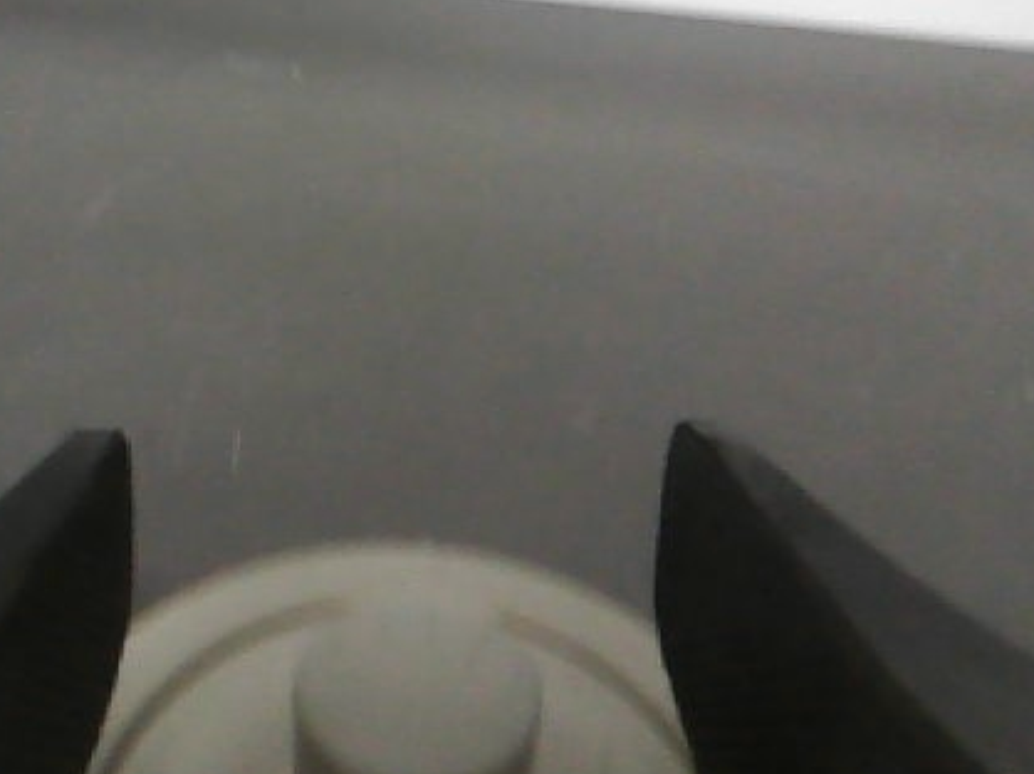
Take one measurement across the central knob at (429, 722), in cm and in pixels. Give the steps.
Real size ≈ 2.3 cm
Opposite edges: (295, 722), (538, 722)
Size in the image = 538 - 295 = 243 px
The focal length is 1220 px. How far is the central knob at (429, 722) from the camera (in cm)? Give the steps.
Distance from the camera = focal length * real size / size in the image = 1220 * 2.3 / 243 = 11.5 cm
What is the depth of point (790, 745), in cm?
8.9
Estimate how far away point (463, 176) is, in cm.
43.6
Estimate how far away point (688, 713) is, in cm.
11.1
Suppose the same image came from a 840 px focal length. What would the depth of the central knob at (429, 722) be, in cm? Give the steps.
Distance from the camera = focal length * real size / size in the image = 840 * 2.3 / 243 = 8.0 cm
